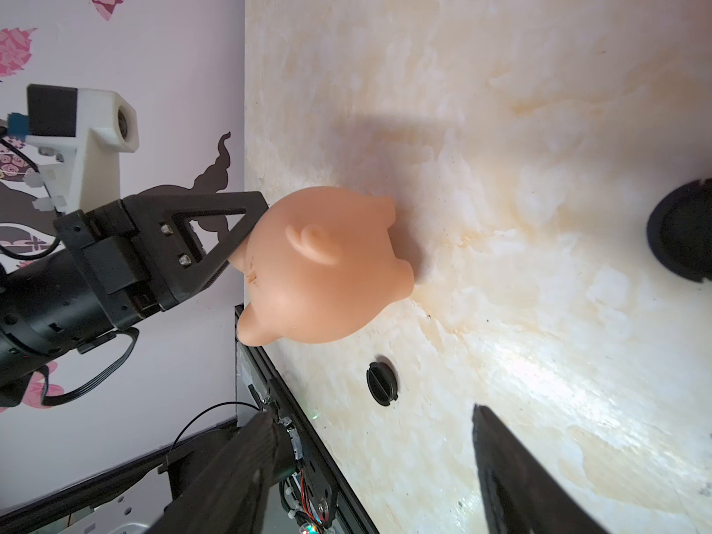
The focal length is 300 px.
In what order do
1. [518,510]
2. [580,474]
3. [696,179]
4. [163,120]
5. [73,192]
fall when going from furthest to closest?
[163,120]
[73,192]
[580,474]
[696,179]
[518,510]

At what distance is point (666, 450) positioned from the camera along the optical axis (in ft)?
0.396

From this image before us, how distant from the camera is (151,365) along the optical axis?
600mm

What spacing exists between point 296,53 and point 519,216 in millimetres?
307

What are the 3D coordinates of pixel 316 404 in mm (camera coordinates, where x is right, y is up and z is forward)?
(-50, -163, 390)

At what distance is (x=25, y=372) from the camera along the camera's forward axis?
0.650ft

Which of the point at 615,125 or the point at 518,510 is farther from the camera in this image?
the point at 615,125

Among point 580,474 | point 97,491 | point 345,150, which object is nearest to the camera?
point 580,474

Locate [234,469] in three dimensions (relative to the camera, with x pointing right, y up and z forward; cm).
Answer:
(-2.8, -4.4, 7.3)

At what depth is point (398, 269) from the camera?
20.1 cm

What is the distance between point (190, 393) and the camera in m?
0.664

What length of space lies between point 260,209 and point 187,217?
0.047 metres

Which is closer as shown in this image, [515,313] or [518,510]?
[518,510]

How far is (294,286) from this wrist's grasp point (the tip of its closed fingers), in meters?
0.091

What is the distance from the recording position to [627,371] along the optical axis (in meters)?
0.128

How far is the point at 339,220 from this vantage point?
0.178 m

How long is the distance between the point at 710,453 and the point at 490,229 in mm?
121

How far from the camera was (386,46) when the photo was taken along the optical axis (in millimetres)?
221

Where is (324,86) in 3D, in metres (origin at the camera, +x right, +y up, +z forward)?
(-0.031, 0.169, 0.296)

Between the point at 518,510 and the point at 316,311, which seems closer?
the point at 518,510

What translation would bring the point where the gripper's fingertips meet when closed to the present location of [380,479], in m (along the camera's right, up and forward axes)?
(0.019, -0.141, 0.195)

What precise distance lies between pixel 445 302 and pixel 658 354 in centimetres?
10.7

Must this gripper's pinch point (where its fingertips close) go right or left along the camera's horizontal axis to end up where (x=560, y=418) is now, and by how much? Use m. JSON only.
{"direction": "right", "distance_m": 0.101}

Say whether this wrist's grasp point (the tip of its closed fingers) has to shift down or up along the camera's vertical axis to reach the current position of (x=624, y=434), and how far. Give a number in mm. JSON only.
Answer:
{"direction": "down", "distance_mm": 23}

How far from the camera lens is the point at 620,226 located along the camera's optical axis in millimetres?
123

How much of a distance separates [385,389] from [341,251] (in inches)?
5.64

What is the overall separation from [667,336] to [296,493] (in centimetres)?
45.8
